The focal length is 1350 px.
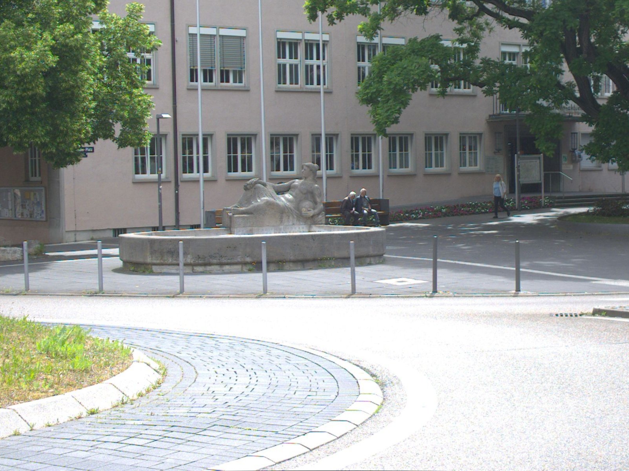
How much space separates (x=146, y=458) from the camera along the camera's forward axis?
8.26 meters

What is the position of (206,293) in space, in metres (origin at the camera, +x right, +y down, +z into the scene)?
(-1.97, 1.06, 24.71)

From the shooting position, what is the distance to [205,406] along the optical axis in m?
10.5

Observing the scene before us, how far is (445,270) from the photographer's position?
2826 cm

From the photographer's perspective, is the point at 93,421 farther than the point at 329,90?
No

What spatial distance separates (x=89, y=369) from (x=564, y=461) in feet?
14.2

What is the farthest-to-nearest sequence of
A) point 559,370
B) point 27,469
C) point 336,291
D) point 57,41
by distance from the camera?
point 57,41
point 336,291
point 559,370
point 27,469

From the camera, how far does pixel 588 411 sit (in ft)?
34.3

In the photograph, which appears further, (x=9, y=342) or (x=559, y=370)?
(x=559, y=370)

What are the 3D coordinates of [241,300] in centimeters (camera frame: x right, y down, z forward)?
(-128, 113, 2361)

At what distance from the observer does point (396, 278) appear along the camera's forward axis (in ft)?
86.9

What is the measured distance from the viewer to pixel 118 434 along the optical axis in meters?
9.04

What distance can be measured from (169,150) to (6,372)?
104 ft

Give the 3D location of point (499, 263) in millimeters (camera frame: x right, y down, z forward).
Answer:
(4092, 618, 29853)

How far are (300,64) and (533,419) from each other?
4085cm

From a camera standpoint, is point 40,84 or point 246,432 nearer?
point 246,432

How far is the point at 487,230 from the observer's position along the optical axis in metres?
42.7

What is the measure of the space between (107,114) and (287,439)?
30196 mm

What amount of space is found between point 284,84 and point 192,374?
37605 mm

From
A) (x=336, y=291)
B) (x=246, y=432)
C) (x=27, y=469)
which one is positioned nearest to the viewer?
(x=27, y=469)

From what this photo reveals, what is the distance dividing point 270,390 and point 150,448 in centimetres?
297

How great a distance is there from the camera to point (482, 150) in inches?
2203

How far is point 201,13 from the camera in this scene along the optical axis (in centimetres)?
4739
